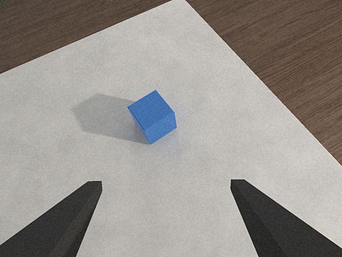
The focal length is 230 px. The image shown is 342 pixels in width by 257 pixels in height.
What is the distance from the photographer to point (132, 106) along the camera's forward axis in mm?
351

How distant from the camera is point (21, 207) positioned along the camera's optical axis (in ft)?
1.147

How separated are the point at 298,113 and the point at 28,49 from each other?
64.00 inches

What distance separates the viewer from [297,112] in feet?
3.589

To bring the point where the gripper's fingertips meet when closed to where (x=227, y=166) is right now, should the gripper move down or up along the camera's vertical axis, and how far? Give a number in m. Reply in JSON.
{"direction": "down", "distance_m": 0.025}

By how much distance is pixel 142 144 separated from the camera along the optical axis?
378 mm

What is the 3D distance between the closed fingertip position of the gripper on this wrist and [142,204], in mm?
220

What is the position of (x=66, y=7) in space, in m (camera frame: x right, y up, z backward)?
(-0.742, 0.856, -1.631)

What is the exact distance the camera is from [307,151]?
348 mm

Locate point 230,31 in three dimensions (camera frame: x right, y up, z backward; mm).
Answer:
(357, 578, -1375)

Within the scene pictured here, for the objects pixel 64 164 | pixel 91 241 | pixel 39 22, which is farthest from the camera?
pixel 39 22

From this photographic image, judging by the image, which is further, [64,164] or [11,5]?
[11,5]

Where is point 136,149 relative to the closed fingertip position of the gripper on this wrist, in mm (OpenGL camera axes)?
(-54, -2, -242)

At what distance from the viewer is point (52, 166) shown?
37.5 cm

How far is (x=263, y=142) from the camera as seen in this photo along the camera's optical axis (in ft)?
1.181

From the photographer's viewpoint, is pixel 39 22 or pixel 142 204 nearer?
pixel 142 204

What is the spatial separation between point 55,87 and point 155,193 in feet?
0.960

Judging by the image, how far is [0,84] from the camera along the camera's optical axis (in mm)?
468

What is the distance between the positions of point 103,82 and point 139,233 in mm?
281

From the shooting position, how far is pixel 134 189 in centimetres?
34.6

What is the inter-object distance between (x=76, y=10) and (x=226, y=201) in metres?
1.745

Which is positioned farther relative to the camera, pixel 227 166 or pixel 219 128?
pixel 219 128

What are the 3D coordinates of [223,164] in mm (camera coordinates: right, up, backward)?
(81, -54, -350)

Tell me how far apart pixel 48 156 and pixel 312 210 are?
40.9 cm

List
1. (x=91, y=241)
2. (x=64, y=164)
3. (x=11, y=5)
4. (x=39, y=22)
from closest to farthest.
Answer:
(x=91, y=241) < (x=64, y=164) < (x=39, y=22) < (x=11, y=5)

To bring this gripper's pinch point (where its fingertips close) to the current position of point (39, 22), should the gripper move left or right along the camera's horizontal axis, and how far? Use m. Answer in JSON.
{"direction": "left", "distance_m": 0.907}

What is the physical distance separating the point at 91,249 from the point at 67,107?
24.8 cm
